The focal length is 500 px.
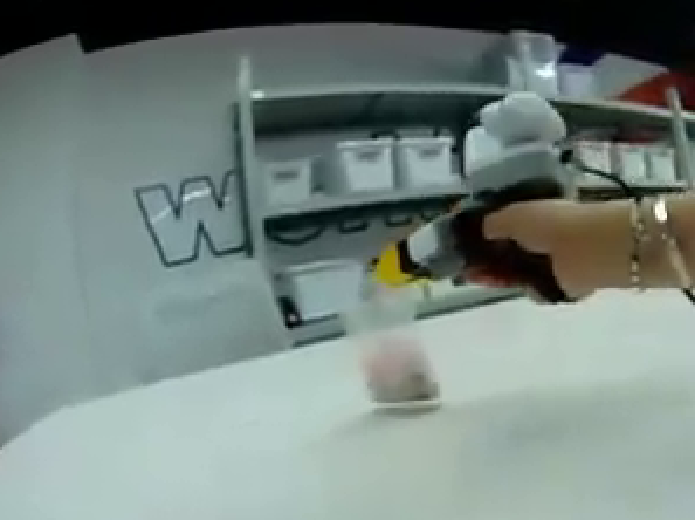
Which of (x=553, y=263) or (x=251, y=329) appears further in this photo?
(x=251, y=329)

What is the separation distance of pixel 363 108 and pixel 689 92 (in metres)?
3.579

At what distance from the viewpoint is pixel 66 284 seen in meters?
2.730

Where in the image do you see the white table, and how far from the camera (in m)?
[504, 486], 0.250 m

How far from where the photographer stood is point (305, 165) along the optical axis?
2.838 meters

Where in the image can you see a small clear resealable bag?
(401, 364)

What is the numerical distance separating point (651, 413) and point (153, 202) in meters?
3.157

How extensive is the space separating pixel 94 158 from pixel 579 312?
119.25 inches

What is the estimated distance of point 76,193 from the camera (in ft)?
9.258

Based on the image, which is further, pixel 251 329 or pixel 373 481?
pixel 251 329

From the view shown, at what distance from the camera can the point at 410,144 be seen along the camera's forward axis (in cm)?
280.5

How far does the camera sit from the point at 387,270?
0.425 m

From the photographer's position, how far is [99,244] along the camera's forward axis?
112.73 inches

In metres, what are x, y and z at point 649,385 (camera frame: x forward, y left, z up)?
(0.355, -0.253, -0.102)

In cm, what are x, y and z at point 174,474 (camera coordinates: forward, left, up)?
(40.3, 16.8, -18.0)

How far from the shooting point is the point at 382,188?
2729 mm

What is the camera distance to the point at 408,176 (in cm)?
279.1

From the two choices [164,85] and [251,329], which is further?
[164,85]

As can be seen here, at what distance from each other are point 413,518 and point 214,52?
3.529 metres
